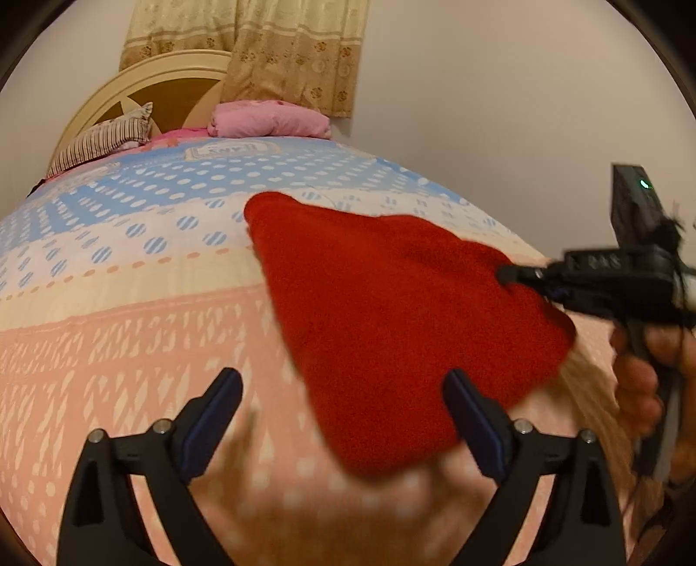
(1) From where this photo was taken, how far away is the point at x=111, y=283?
Options: 33.4 centimeters | 54.0 centimeters | 20.6 centimeters
Solution: 20.6 centimeters
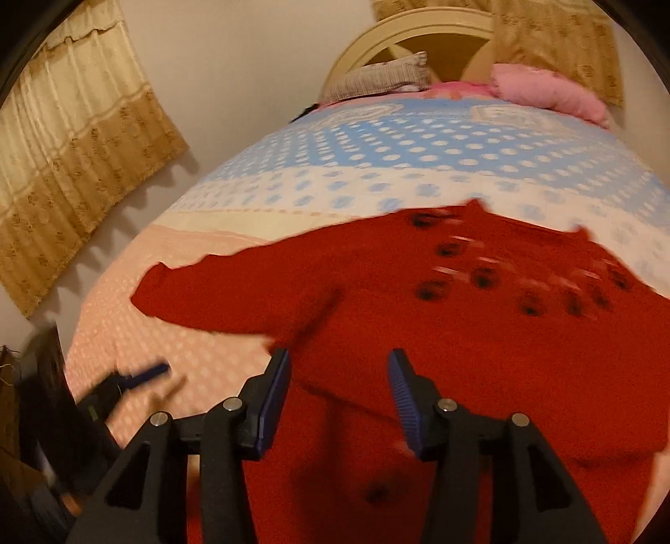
(2) From where this photo was taken, how far away is the point at x=208, y=163?
Options: 150.3 centimeters | 70.0 centimeters
Solution: 150.3 centimeters
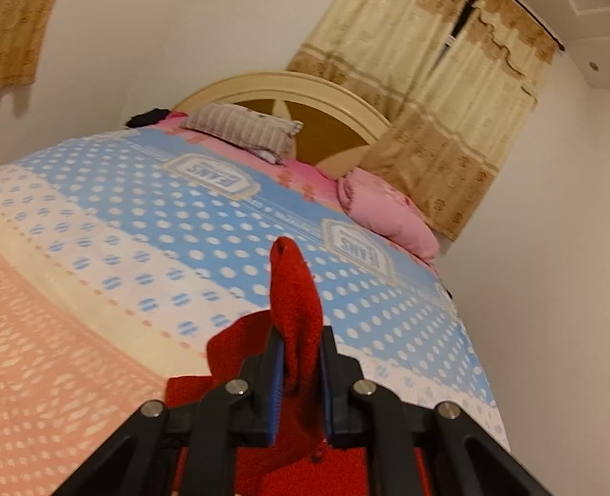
(3) From where this photo was taken, how far away is the point at x=178, y=215?
Options: 59.3 centimeters | 119.4 centimeters
Solution: 59.3 centimeters
